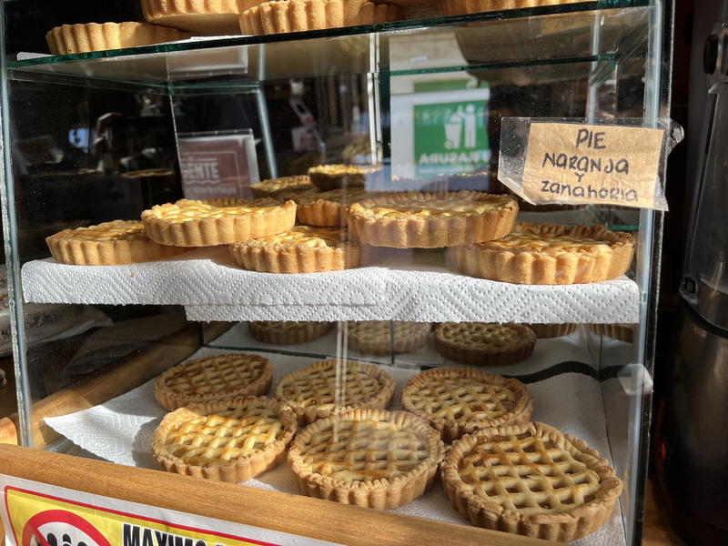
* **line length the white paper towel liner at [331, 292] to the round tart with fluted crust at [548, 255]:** 14.6 cm
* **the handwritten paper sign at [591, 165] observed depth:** 49.1 cm
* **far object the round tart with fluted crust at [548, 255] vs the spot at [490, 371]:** The spot at [490, 371]
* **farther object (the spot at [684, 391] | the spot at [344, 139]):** The spot at [344, 139]
